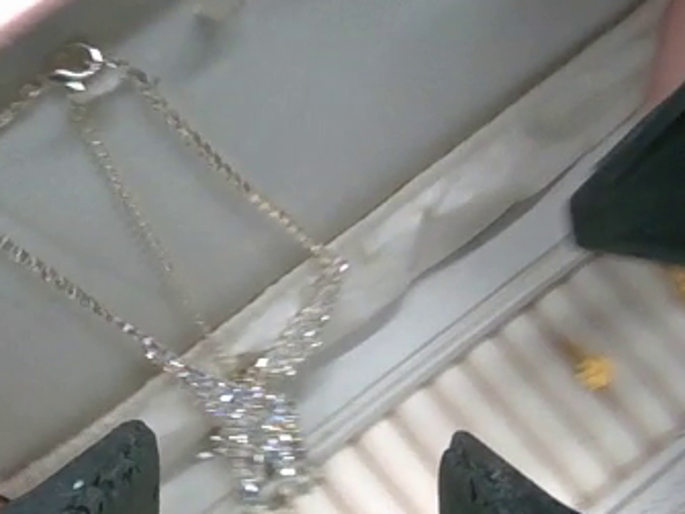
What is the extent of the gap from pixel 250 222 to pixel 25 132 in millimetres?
64

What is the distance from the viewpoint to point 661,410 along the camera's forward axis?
26.3 centimetres

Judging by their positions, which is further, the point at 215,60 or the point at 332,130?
the point at 332,130

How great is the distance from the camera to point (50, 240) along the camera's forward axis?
0.16 metres

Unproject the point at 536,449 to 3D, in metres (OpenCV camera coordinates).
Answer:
(0.057, 0.057, 0.259)

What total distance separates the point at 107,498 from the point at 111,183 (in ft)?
0.24

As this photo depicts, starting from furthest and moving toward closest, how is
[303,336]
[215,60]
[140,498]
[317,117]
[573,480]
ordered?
[573,480]
[303,336]
[317,117]
[215,60]
[140,498]

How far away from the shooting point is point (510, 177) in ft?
0.82

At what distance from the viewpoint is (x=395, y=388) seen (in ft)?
0.85

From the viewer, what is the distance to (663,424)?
0.26 meters

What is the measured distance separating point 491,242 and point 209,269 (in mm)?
102

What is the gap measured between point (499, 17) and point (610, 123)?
0.267 ft

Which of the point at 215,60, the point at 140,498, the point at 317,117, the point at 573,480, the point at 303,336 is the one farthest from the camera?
the point at 573,480

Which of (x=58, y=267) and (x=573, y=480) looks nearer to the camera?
(x=58, y=267)

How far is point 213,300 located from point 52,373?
0.04m

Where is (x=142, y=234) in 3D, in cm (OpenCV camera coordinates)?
(-4.1, -0.4, 17.9)

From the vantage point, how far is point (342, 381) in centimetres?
26.2

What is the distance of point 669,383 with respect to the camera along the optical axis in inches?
10.45

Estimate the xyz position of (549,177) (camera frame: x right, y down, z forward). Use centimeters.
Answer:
(6.1, -2.3, 27.0)

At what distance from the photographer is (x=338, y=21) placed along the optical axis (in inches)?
6.88

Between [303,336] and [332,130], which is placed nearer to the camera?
[332,130]

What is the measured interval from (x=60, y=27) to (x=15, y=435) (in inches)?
4.01

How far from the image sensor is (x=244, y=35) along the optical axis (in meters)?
0.16
